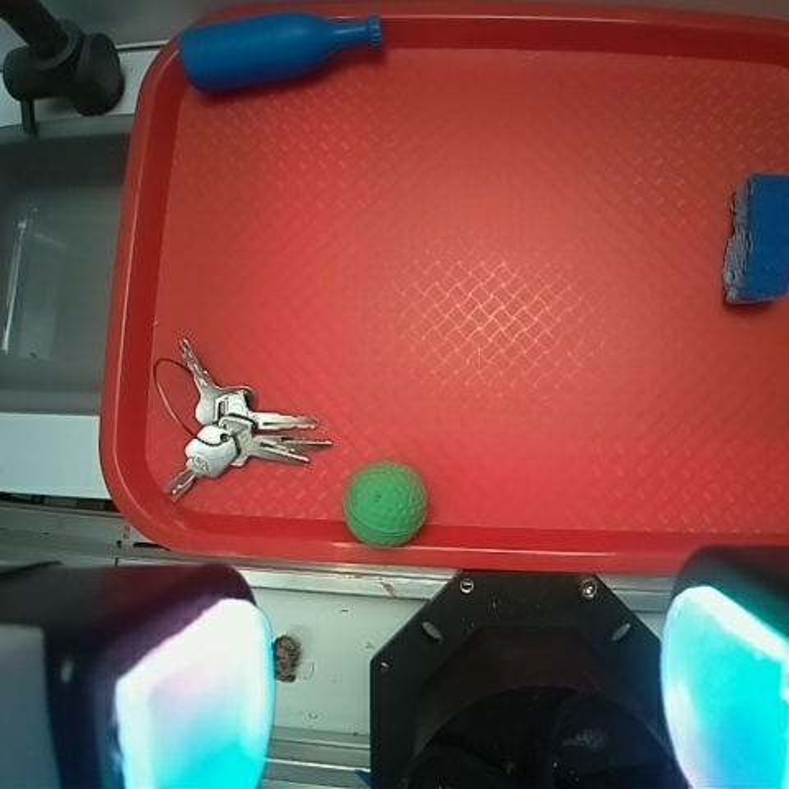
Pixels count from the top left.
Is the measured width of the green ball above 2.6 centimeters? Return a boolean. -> True
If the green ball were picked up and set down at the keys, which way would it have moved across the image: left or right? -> Left.
